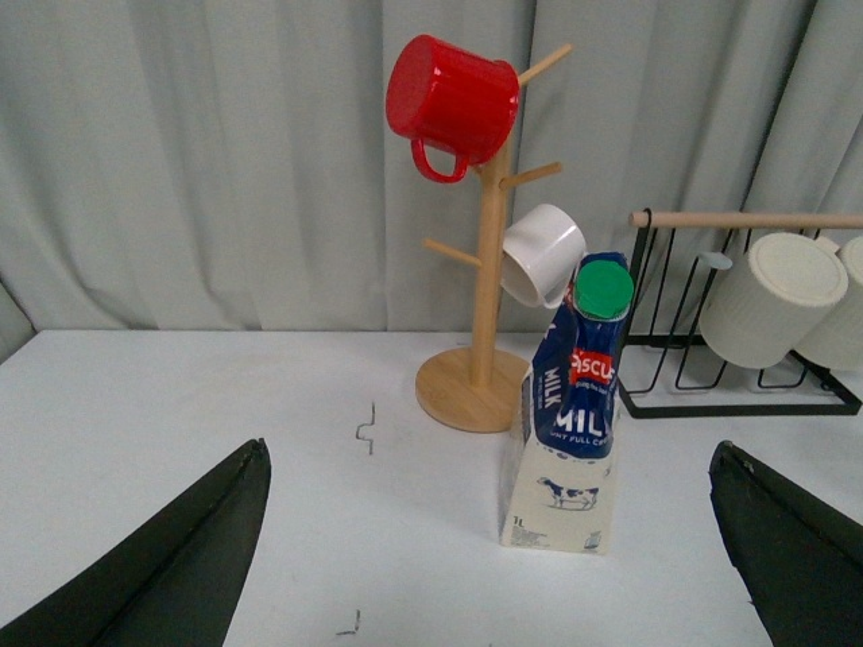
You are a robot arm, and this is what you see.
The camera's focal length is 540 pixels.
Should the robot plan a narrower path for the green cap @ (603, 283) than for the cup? yes
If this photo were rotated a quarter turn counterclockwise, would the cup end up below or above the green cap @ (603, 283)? below
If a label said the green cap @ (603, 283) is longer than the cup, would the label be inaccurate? yes
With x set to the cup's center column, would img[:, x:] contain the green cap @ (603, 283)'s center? yes
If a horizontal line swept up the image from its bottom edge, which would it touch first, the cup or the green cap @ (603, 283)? the green cap
